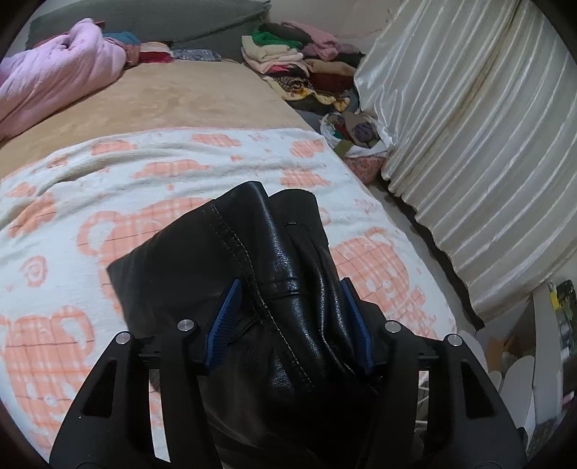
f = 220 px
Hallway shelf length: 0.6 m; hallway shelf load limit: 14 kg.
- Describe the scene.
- A shiny black garment lies on a bed covered with a white sheet printed in orange-pink, with the dark gripper in the foreground. Behind it are a tan cover, a pink blanket and a heap of colourful clothes, and a pale pleated curtain hangs on the right.
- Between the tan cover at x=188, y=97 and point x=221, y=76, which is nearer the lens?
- the tan cover at x=188, y=97
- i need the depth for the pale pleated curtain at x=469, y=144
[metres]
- 1.040 meters
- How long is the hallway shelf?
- The hallway shelf is 0.6 m long.
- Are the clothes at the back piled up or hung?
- Piled up
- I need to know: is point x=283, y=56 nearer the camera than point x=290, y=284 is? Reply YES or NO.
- NO
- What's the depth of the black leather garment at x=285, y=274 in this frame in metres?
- 0.098 meters
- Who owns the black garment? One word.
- Unknown
